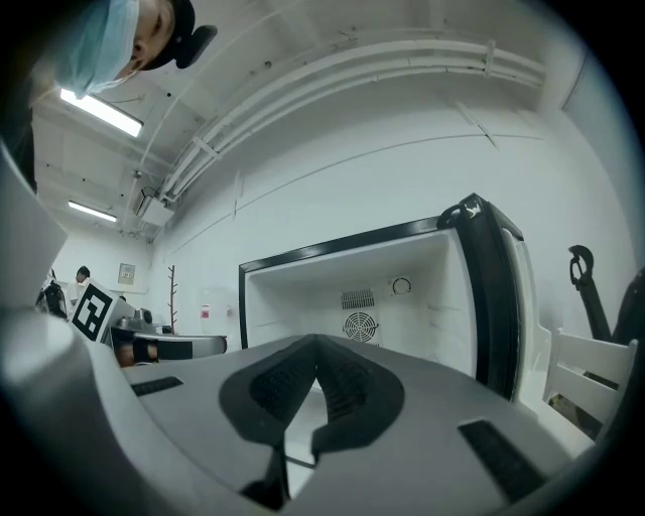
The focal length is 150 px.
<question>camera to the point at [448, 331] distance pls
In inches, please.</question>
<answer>7.6 in</answer>
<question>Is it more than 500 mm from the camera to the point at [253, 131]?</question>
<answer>yes</answer>
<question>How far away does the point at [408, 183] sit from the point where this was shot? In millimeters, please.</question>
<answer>818 mm</answer>
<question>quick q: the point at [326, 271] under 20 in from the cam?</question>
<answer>yes</answer>
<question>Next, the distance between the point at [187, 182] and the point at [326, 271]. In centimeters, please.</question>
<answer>250.5 cm</answer>
